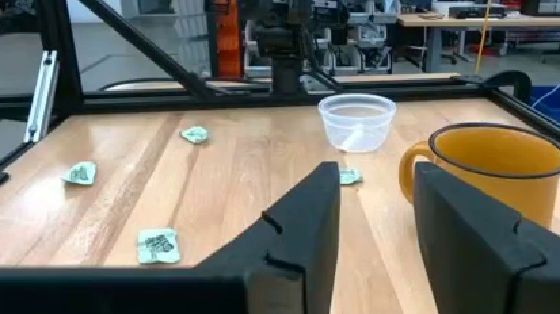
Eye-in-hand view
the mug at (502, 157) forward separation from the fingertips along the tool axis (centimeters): 27.1
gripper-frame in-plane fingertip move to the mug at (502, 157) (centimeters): right 14.9, down 13.6
